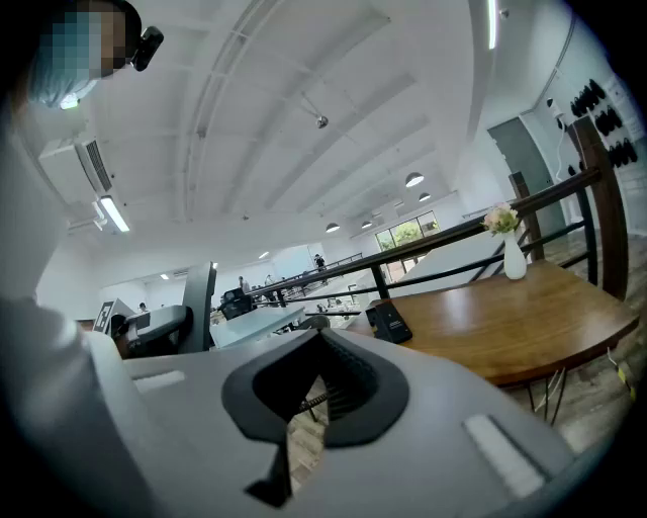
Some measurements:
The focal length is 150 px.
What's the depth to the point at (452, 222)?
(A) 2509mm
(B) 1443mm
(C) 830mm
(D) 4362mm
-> (D) 4362mm
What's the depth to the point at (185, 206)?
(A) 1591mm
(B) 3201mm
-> (B) 3201mm
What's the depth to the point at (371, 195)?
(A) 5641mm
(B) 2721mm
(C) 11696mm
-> (A) 5641mm
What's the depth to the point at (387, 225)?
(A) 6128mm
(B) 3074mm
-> (A) 6128mm
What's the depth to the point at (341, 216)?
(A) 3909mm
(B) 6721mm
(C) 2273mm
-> (B) 6721mm
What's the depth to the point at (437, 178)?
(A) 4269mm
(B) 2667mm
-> (A) 4269mm
